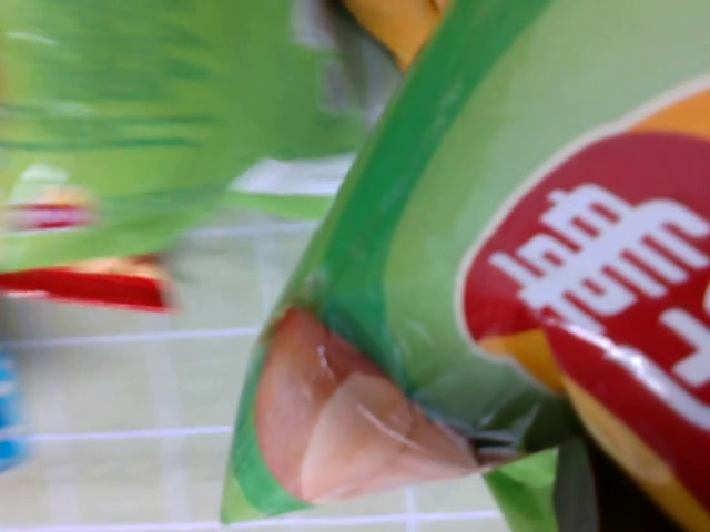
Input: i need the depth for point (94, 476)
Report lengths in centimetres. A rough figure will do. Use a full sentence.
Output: The distance from the camera to point (94, 476) is 27 centimetres.
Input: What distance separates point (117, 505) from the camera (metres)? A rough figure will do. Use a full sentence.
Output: The z-distance from the camera to point (117, 505) is 0.27 metres.
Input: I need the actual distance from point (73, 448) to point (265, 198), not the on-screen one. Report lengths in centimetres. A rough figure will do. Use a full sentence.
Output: Going straight from point (73, 448) to point (265, 198) covers 14 centimetres.
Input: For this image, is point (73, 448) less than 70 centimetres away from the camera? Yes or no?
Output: Yes.
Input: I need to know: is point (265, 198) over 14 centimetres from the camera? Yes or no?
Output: Yes.
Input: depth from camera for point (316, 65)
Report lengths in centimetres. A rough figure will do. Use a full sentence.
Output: Seen from the camera, point (316, 65) lies at a depth of 19 centimetres.
